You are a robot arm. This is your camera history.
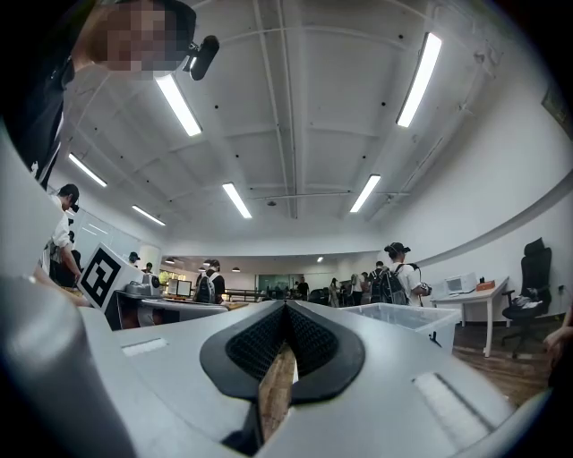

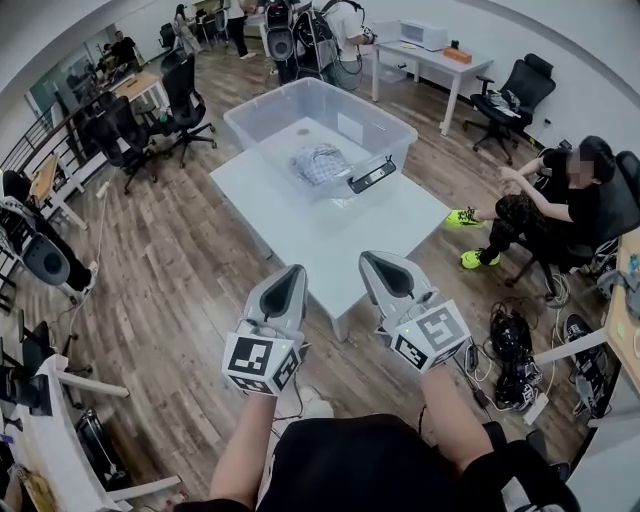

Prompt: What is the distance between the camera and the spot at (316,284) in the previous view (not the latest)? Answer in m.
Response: 5.11

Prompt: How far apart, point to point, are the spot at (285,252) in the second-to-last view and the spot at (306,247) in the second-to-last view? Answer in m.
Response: 0.65

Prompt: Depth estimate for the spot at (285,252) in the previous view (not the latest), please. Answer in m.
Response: 3.92

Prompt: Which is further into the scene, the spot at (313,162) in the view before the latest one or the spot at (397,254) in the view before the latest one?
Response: spot at (313,162) in the view before the latest one

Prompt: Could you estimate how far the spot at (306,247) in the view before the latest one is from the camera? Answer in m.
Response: 3.93

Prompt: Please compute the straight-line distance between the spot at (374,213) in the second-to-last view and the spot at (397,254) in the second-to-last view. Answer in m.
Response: 2.74

